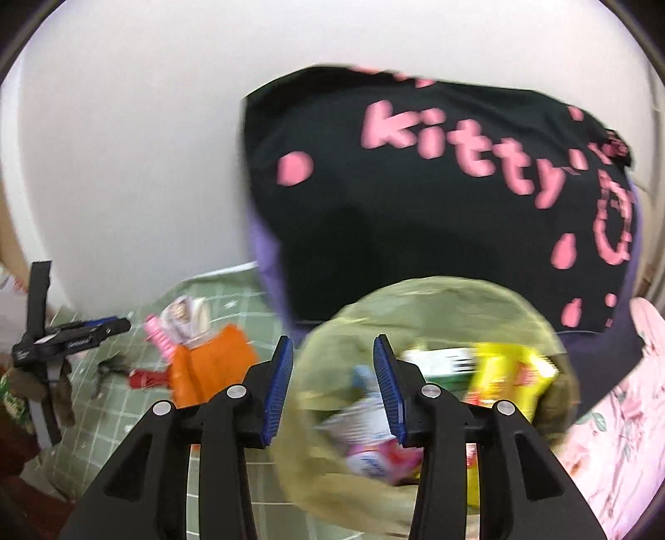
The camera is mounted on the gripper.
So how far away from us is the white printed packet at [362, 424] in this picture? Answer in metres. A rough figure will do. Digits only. 0.17
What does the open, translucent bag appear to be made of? It appears to be made of thin plastic.
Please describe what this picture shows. A black two-fingered gripper is held in front of an open bag containing wrappers and packets, with assorted small items to the left, another gripper at the far left and a dark printed cloth behind.
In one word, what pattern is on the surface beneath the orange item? Checked.
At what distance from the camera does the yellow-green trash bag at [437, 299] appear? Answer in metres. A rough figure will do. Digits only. 0.23
